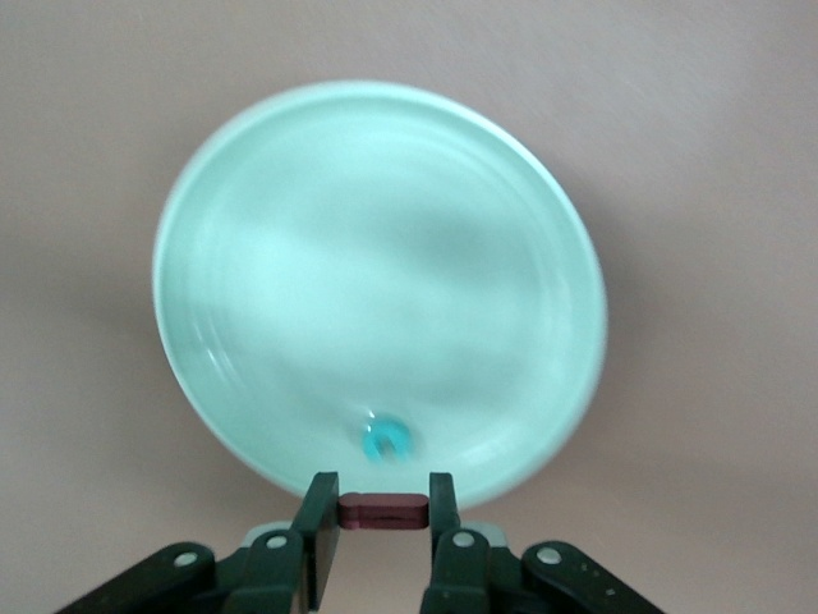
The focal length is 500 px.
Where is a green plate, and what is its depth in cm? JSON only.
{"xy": [378, 291], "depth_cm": 22.8}
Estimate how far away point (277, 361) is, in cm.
24.5
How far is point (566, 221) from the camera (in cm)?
19.3
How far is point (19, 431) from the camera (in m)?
0.290
